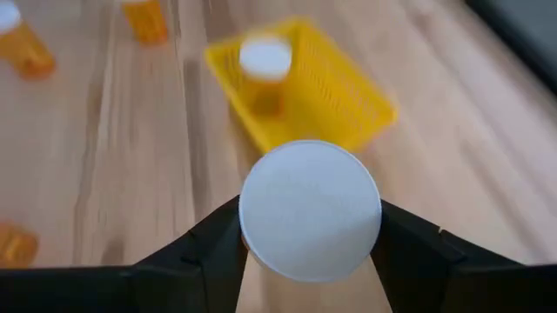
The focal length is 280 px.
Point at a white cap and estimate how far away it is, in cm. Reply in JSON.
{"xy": [310, 201], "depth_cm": 8.4}
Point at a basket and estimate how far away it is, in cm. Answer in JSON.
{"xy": [337, 112], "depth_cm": 28.9}
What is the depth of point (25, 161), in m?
0.262
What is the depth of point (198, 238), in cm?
7.0
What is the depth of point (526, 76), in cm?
33.7
